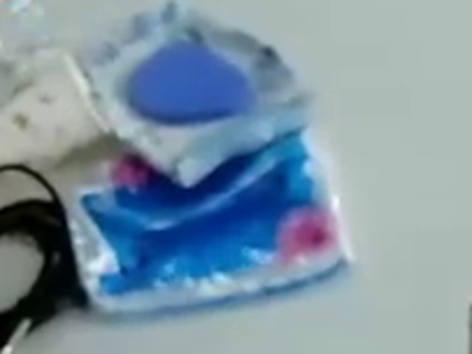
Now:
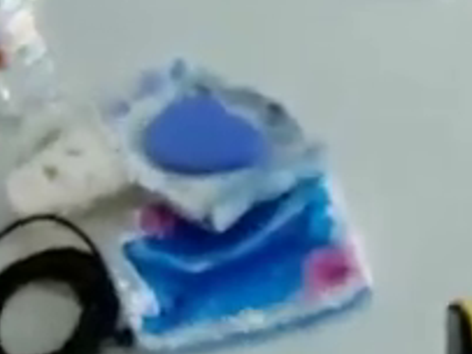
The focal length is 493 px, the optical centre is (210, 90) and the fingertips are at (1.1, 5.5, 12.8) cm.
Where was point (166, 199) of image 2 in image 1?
[139, 150]
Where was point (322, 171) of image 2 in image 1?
[305, 122]
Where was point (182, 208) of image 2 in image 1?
[154, 160]
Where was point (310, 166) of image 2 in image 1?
[293, 117]
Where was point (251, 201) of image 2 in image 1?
[226, 155]
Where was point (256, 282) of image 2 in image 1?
[225, 244]
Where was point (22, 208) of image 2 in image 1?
out of view
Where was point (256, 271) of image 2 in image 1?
[225, 231]
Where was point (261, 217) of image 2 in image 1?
[234, 172]
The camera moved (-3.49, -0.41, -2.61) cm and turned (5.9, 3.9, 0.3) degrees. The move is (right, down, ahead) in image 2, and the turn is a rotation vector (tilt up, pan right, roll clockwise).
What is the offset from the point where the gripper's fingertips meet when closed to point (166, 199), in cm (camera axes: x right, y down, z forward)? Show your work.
Same point in image 1: (139, 150)
Lens distortion: small
With the camera's turn undone = (139, 150) rotated by (-5.9, -3.9, -0.3) degrees = (103, 204)
Parallax in x = 103 - 166 = -63 px
Pixels from centre = 103 - 210 = -107 px
Depth = (focal length * move right - pixels from centre * move ahead) / parallax = (493 * (-3.49) - (-107) * (-2.61)) / (-63) = (-1720.57 - 279.27) / (-63) = -1999.84 / (-63) = 31.7 cm
Right of the camera = (x - centre x) * depth / focal length = (166 - 210) * 31.7 / 493 = -2.8 cm
Down from the camera = (y - centre y) * depth / focal length = (199 - 90) * 31.7 / 493 = 7.0 cm
Offset = (right, down, depth) - fingertips = (-2.8, 7.0, 31.7) - (1.1, 5.5, 12.8) = (-3.9, 1.5, 18.9) cm
Between the fingers? no
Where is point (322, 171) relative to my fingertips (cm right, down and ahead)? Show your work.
Same point in image 1: (305, 122)
Lens distortion: small
With the camera's turn undone = (305, 122) rotated by (-5.9, -3.9, -0.3) degrees = (272, 172)
Parallax in x = 272 - 322 = -50 px
Pixels from centre = 272 - 210 = 62 px
Depth = (focal length * move right - pixels from centre * move ahead) / parallax = (493 * (-3.49) - 62 * (-2.61)) / (-50) = (-1720.57 - (-161.82)) / (-50) = -1558.75 / (-50) = 31.2 cm
Right of the camera = (x - centre x) * depth / focal length = (322 - 210) * 31.2 / 493 = 7.1 cm
Down from the camera = (y - centre y) * depth / focal length = (171 - 90) * 31.2 / 493 = 5.1 cm
Offset = (right, down, depth) - fingertips = (7.1, 5.1, 31.2) - (1.1, 5.5, 12.8) = (6.0, -0.4, 18.4) cm
Between the fingers? no
